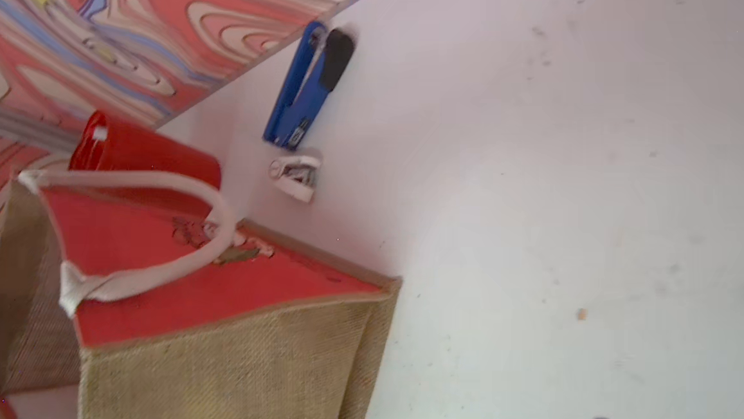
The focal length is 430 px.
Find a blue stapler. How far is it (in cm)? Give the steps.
Location: (327, 46)
Edges: (277, 144), (335, 29)
Apparent size = √((335 − 277)² + (144 − 29)²) = 129 px
Actual size ≈ 14.6 cm
Depth = focal length × actual size / apparent size = 430 × 14.6 / 129 = 48.7 cm
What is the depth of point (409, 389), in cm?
37.1
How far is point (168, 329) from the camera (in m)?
0.251
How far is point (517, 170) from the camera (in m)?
0.365
